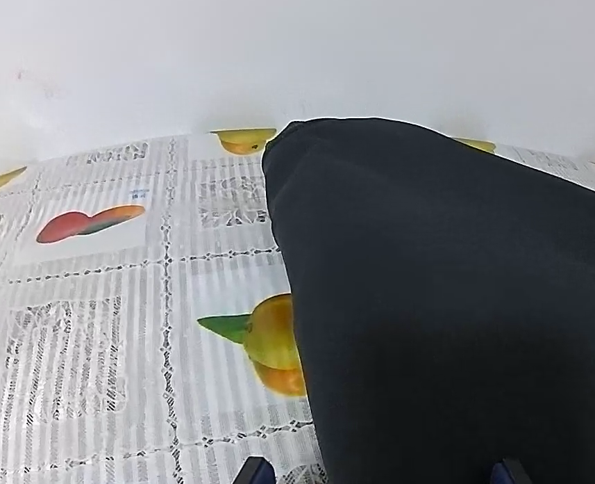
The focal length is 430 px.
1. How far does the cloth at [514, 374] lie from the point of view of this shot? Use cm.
About 12.1cm.
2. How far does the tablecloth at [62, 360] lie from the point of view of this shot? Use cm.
About 19.2cm.
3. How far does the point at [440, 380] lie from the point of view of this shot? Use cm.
About 12.1cm.
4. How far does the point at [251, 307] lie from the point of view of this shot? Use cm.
About 22.5cm.
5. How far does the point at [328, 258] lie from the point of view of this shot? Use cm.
About 15.6cm.
